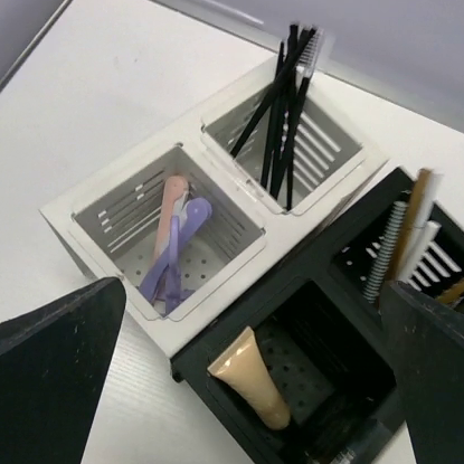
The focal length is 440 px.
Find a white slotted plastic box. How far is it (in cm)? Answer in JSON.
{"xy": [105, 220], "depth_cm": 26.7}
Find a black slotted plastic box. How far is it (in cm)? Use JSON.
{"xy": [321, 338], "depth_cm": 28.9}
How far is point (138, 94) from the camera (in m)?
0.420
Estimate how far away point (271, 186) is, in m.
0.326
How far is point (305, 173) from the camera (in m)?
0.334
